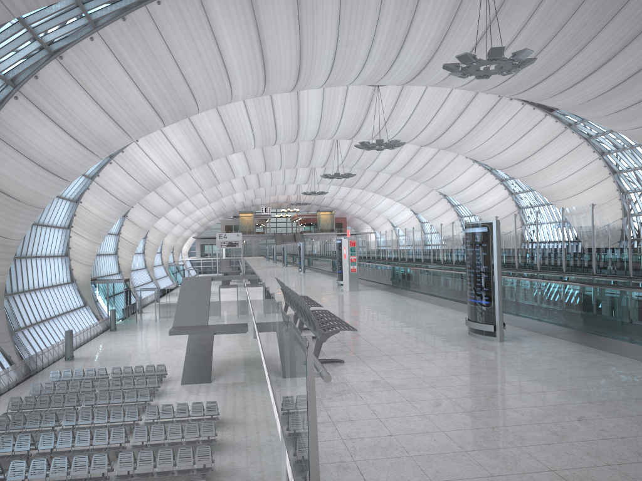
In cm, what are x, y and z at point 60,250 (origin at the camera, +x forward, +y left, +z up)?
(4383, 2053, -82)

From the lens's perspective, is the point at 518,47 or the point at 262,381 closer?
the point at 262,381

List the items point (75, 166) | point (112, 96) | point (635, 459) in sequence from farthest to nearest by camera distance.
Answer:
1. point (75, 166)
2. point (112, 96)
3. point (635, 459)

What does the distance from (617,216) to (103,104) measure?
24503 millimetres

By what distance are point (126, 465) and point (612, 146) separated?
150 ft

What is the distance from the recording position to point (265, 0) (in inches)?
1004

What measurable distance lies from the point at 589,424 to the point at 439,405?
1283 millimetres

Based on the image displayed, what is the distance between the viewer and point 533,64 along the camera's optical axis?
105 ft

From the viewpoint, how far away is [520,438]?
4328 millimetres

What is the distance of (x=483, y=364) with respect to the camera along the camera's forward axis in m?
7.01

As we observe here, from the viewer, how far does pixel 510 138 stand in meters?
49.6

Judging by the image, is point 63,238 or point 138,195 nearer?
point 63,238

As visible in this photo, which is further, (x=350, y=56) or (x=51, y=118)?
(x=350, y=56)

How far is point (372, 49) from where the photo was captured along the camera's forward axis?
1184 inches

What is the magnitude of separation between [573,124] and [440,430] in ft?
157

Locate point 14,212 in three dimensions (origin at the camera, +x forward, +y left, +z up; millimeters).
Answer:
(28753, 15871, 1475)

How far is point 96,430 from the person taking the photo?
17970mm

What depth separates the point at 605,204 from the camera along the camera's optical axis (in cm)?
1001

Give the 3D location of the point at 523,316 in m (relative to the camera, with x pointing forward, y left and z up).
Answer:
(9.95, -3.62, -1.36)

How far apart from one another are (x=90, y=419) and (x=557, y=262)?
16.8 metres

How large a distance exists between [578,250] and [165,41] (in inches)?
845

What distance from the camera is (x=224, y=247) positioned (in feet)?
112

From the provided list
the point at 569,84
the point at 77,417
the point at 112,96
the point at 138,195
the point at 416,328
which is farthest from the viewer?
the point at 138,195
